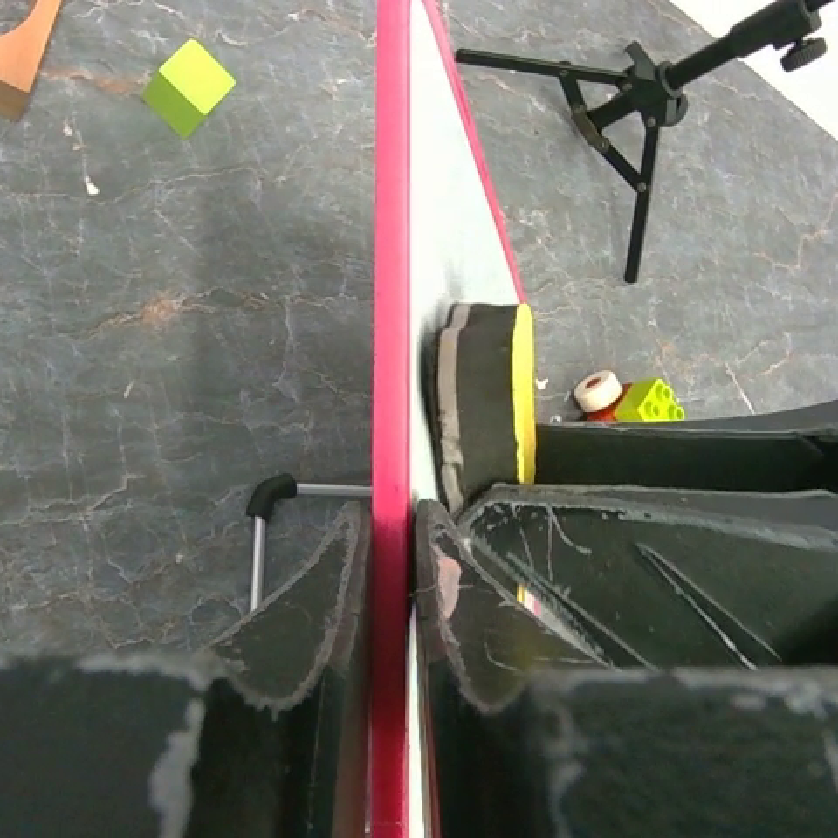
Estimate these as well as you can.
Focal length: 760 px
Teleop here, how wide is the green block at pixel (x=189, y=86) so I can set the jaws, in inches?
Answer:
1.4 inches
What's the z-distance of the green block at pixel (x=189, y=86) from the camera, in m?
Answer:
0.315 metres
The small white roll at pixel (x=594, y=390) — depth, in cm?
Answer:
45.0 centimetres
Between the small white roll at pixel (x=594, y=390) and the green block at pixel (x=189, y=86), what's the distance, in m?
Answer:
0.273 metres
